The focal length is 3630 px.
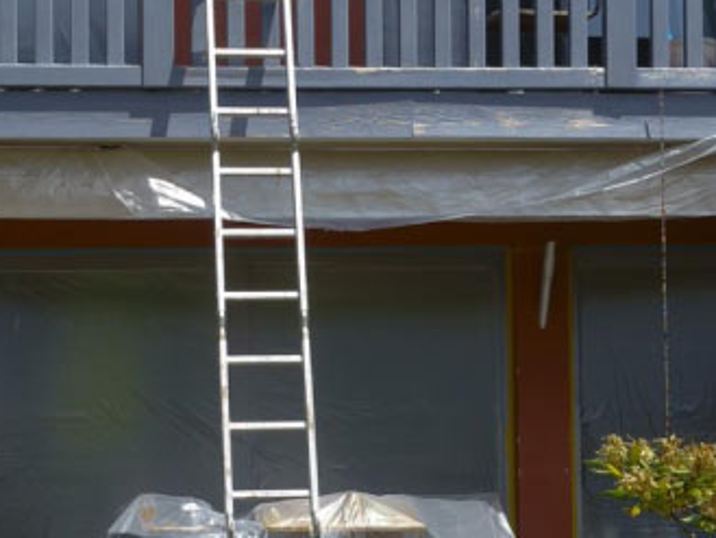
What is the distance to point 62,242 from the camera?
736 inches

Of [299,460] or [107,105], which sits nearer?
[107,105]

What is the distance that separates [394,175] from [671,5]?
264 centimetres

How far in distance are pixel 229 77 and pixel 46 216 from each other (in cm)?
125

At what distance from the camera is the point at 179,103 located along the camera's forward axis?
15.4 meters

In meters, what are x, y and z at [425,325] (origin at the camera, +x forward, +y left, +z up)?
(19.12, -0.36, -0.30)

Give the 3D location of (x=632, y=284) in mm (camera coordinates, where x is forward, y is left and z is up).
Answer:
(19423, -1466, -81)

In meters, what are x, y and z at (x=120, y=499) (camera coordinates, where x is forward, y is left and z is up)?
(18.68, 1.22, -1.19)

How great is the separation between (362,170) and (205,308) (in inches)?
120

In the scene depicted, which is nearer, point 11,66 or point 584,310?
point 11,66

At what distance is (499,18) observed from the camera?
18.0m

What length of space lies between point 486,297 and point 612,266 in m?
0.73

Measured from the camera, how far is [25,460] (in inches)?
733

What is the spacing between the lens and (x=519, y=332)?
19.0 meters

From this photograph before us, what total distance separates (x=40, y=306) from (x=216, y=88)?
3906mm

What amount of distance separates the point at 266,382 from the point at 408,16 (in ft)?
12.1

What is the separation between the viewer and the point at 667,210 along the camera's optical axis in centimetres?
1625

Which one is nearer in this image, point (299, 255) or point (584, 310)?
point (299, 255)

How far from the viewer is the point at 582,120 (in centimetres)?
1576

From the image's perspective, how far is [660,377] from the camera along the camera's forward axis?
19.4 m

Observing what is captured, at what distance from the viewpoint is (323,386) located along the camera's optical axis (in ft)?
62.2
